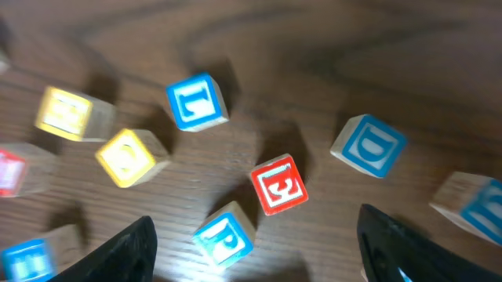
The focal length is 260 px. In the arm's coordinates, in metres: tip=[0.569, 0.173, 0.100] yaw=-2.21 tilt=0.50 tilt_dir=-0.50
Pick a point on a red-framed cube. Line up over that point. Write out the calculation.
Red-framed cube: pixel (276, 178)
Where the gripper would land: (257, 202)
Gap right in the picture ≈ 0.011 m
Gap up in the picture ≈ 0.015 m
Picture right, in the arm's axes = (cos(yaw), sin(yaw)) = (cos(-2.21), sin(-2.21)) = (-0.597, -0.803)
Picture up, in the arm's axes = (-sin(yaw), cos(yaw)) = (0.803, -0.597)
Move = gap right * picture right + gap up * picture up = 0.011 * (-0.597, -0.803) + 0.015 * (0.803, -0.597) = (0.005, -0.018) m
New position = tip + move = (0.569, 0.173) + (0.005, -0.018) = (0.574, 0.155) m
Length of the move = sqrt(0.005^2 + (-0.018)^2) = 0.019 m
Already lined up (within 0.02 m)? 0.019 < 0.02, so yes
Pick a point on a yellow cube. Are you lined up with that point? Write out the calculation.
Yellow cube: pixel (133, 157)
Where the gripper would land: (257, 202)
Gap right in the picture ≈ -0.082 m
Gap up in the picture ≈ 0.029 m
Picture right, in the arm's axes = (cos(yaw), sin(yaw)) = (cos(-2.21), sin(-2.21)) = (-0.597, -0.803)
Picture up, in the arm's axes = (-sin(yaw), cos(yaw)) = (0.803, -0.597)
Move = gap right * picture right + gap up * picture up = -0.082 * (-0.597, -0.803) + 0.029 * (0.803, -0.597) = (0.072, 0.049) m
New position = tip + move = (0.569, 0.173) + (0.072, 0.049) = (0.641, 0.222) m
Length of the move = sqrt(0.072^2 + 0.049^2) = 0.087 m
Lined up (within 0.02 m)? 0.087 >= 0.02, so no
